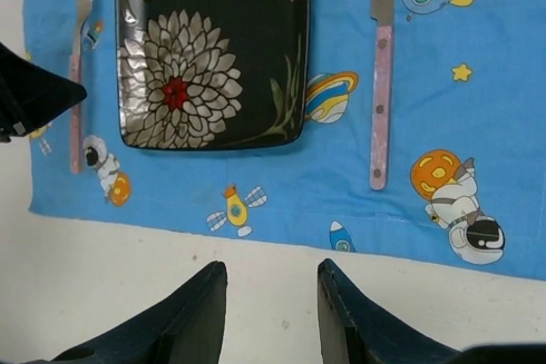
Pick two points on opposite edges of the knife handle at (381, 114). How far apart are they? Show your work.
True span ≈ 11.5 cm
Opposite edges: (378, 189), (385, 27)
Span in pixels = √((385 − 378)² + (189 − 27)²) = 162 px
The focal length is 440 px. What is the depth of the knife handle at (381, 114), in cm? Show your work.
Depth = focal length × true span / span in pixels = 440 × 11.5 / 162 = 31.2 cm
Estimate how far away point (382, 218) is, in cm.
32.7
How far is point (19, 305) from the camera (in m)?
0.56
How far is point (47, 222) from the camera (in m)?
0.51
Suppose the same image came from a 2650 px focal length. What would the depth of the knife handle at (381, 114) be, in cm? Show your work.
Depth = focal length × true span / span in pixels = 2650 × 11.5 / 162 = 188.1 cm
